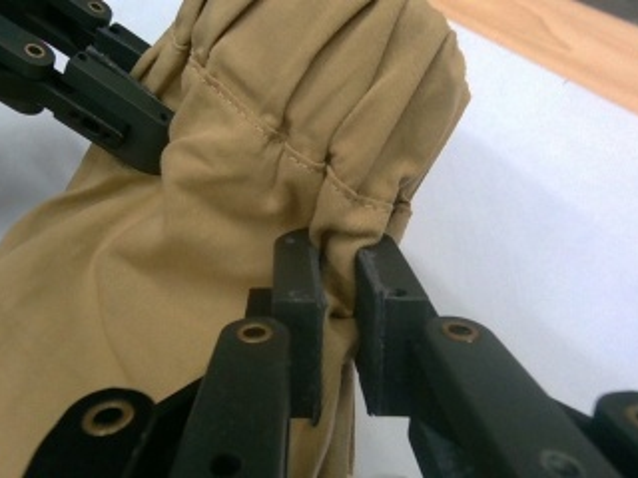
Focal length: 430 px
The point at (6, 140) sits 231 mm from the camera.
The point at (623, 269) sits 175 mm from the camera.
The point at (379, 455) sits 145 mm from the camera.
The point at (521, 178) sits 200 mm from the camera.
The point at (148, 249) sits 103 mm from the camera.
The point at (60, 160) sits 220 mm from the camera.
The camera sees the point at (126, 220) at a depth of 120 mm.
